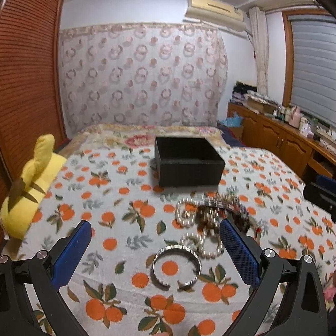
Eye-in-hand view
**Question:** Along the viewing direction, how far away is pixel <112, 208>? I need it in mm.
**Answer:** roughly 251 millimeters

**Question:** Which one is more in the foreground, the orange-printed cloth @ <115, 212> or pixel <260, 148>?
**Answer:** the orange-printed cloth @ <115, 212>

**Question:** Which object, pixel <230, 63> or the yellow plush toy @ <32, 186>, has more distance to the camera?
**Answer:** pixel <230, 63>

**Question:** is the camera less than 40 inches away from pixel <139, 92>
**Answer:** no

